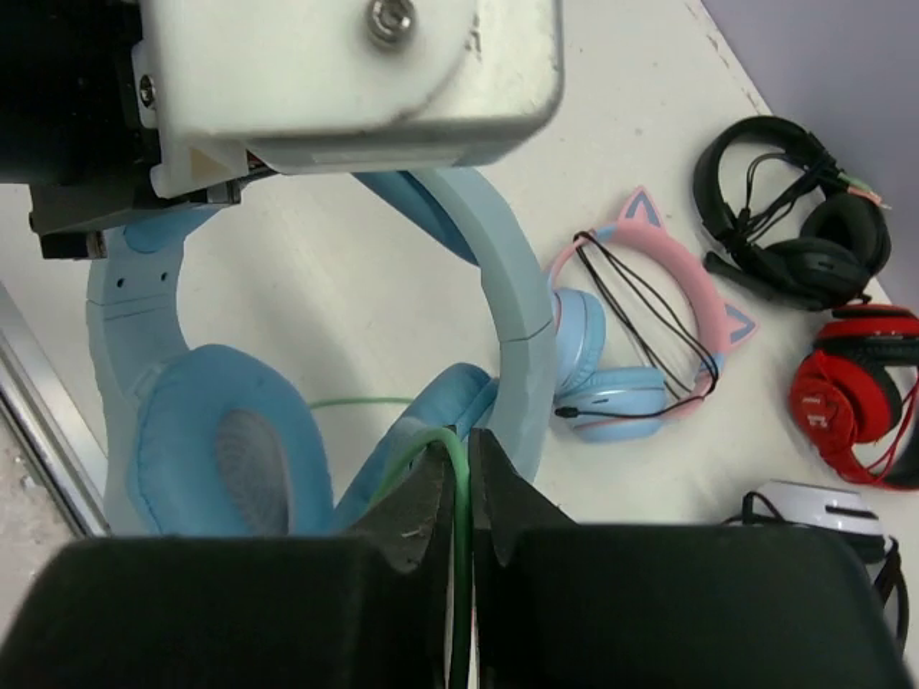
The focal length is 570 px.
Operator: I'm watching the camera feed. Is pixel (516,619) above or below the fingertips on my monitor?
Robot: Below
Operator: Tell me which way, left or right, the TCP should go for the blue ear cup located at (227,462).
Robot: Left
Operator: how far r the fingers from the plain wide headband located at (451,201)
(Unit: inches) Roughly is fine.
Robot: 3 inches
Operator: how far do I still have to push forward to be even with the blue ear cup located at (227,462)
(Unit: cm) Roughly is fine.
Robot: 4 centimeters
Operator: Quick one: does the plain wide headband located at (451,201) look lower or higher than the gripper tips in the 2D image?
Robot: Higher
